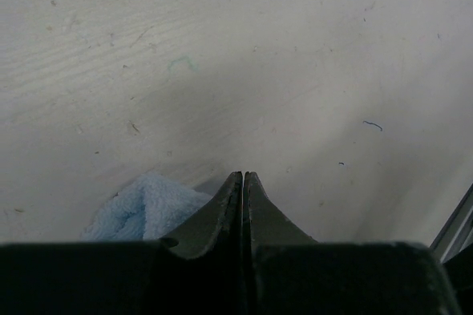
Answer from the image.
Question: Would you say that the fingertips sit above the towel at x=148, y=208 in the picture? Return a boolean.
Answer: True

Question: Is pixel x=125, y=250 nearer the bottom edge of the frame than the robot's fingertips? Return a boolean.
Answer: True

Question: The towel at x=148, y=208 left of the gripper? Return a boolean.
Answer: True

